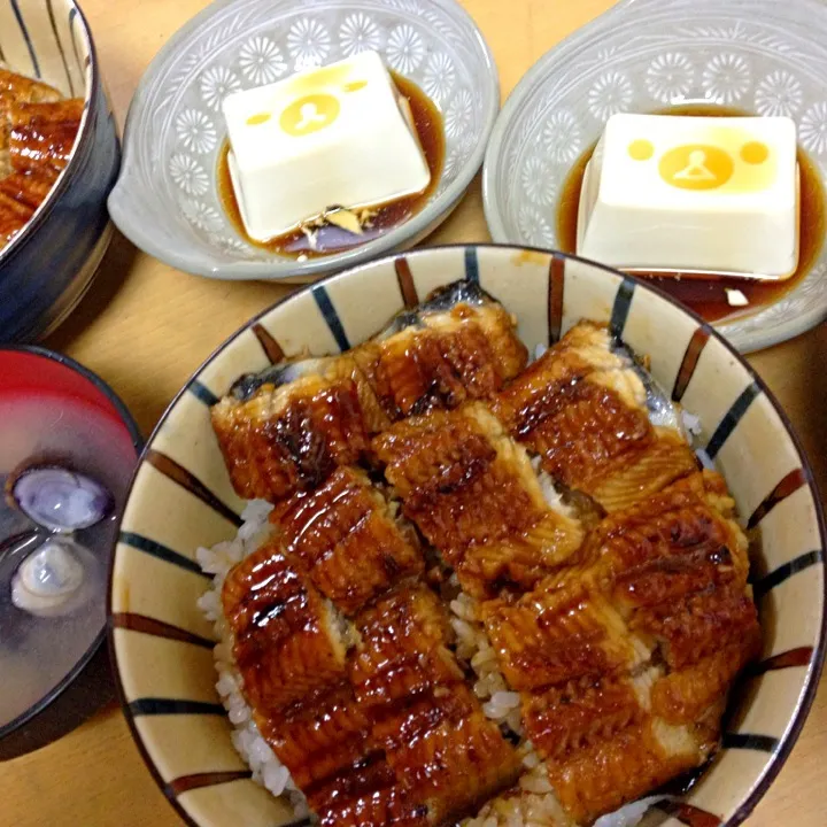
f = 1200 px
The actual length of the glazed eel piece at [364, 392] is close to 7.0 cm.
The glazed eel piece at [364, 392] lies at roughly 26.4 cm from the camera.
